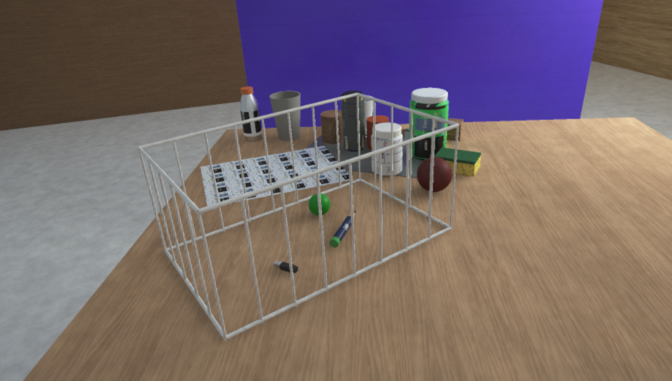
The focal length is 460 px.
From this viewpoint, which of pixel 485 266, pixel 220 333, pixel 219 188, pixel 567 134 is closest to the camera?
pixel 220 333

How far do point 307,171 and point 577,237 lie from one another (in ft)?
1.75

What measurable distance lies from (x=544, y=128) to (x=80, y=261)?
1773 millimetres

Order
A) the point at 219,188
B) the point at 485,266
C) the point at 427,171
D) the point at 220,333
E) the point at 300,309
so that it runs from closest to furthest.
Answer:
the point at 220,333 → the point at 300,309 → the point at 485,266 → the point at 427,171 → the point at 219,188

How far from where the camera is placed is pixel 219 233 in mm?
793

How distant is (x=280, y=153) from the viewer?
3.616 ft

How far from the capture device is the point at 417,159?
1030 mm

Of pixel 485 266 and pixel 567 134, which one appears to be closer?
pixel 485 266

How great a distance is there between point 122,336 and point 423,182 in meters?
0.55

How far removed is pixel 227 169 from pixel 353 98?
0.32 metres

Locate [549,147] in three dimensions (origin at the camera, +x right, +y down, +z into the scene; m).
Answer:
(0.490, -0.099, 1.055)

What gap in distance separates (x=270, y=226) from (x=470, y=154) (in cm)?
44.5

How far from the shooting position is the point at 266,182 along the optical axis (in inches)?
37.81

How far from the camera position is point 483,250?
27.90 inches

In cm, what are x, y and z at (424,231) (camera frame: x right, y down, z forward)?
(14.7, 6.8, 76.6)

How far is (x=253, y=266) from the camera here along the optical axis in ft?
1.81

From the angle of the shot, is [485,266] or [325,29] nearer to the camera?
[485,266]

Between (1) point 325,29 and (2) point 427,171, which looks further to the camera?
(1) point 325,29

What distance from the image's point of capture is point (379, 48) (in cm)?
147.7

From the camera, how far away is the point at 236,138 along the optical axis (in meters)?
0.75

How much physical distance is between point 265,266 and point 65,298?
1.32 meters

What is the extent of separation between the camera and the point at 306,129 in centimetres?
125.1

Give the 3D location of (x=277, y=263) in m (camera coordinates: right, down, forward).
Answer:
(-0.088, 0.109, 0.692)
